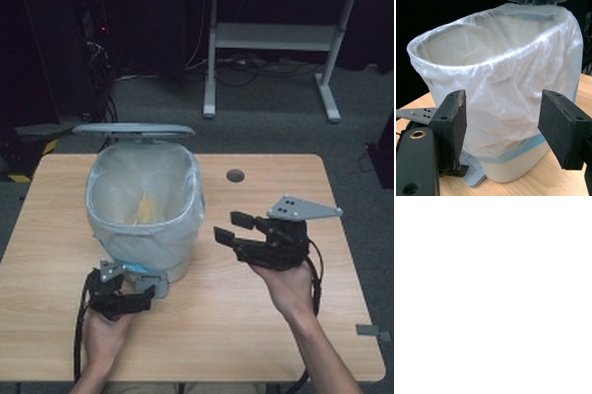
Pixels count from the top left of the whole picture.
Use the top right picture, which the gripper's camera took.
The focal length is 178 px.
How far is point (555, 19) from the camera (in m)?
0.241
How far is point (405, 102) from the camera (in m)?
1.343
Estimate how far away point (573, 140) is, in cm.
7.7
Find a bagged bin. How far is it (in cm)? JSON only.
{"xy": [500, 82], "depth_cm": 16.9}
